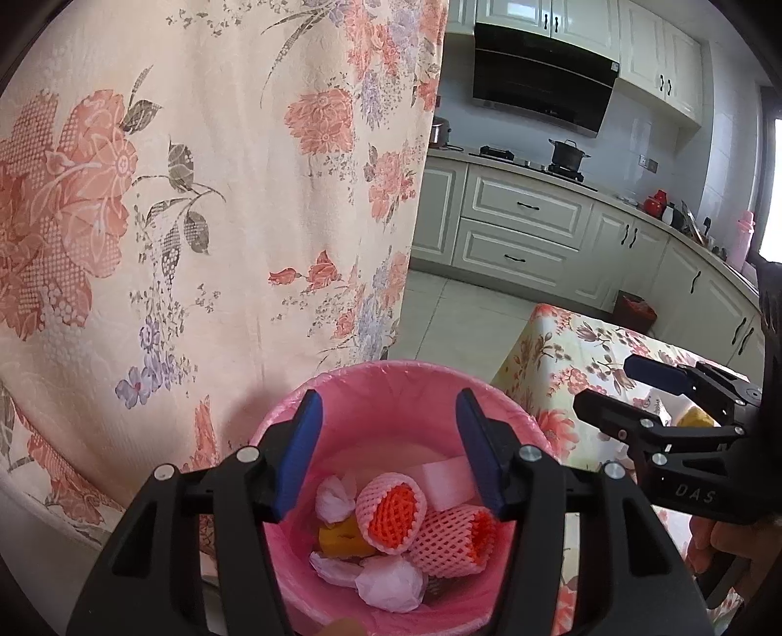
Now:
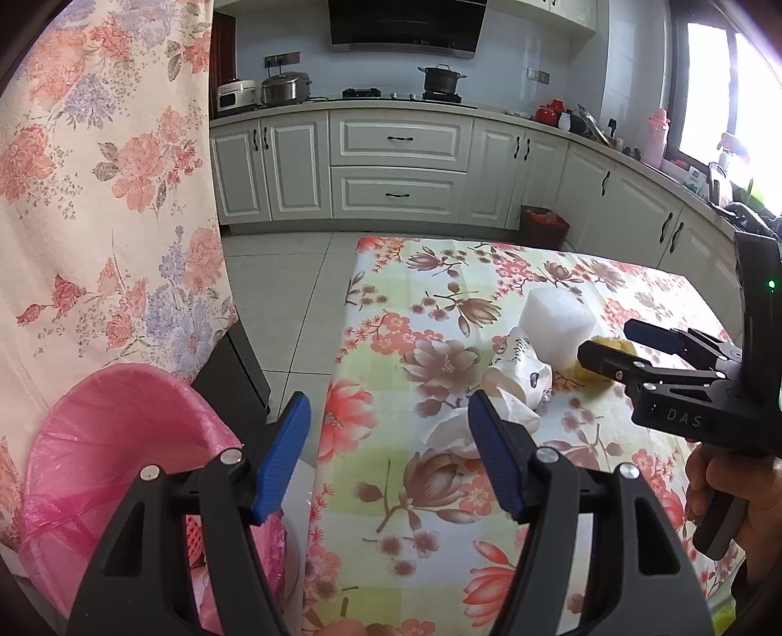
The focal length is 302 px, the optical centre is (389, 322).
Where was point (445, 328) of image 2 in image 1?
[607, 386]
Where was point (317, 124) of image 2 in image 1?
[456, 174]
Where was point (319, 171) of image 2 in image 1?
[449, 218]
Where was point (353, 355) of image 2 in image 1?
[559, 393]
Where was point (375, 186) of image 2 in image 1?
[496, 245]
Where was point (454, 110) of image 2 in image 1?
[578, 189]
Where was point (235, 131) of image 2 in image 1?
hidden
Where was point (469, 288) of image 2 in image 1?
[617, 361]
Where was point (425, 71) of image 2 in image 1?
[555, 144]
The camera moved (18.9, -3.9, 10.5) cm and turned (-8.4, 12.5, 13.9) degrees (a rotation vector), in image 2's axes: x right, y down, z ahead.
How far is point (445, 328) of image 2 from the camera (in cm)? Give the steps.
In image 1: (607, 386)
Lens distortion: too large to triangulate
Estimated depth ≈ 32.5 cm
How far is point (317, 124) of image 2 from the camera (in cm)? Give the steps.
In image 1: (456, 174)
Lens distortion: too large to triangulate
Estimated depth ≈ 126.8 cm
